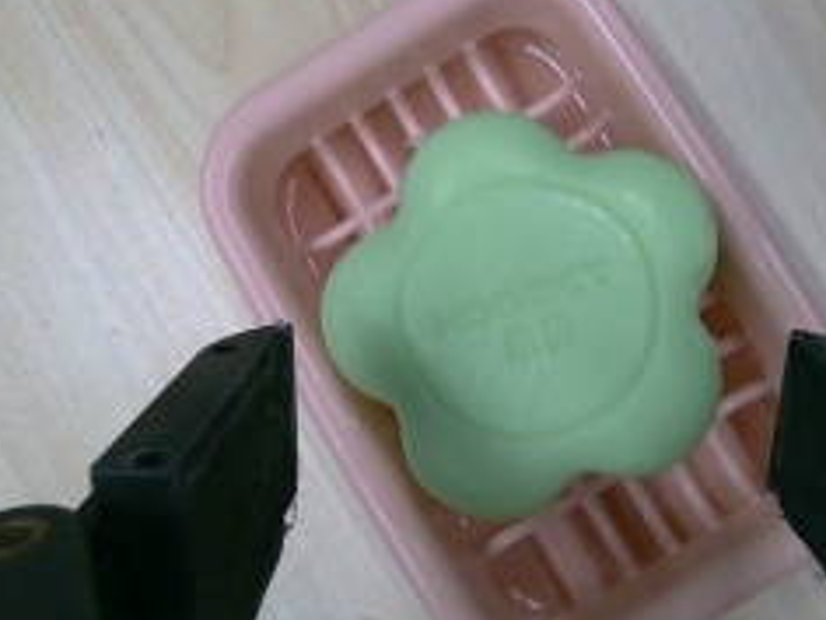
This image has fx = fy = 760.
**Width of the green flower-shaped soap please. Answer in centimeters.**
About 5.9 cm.

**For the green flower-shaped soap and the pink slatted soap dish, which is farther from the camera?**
The pink slatted soap dish.

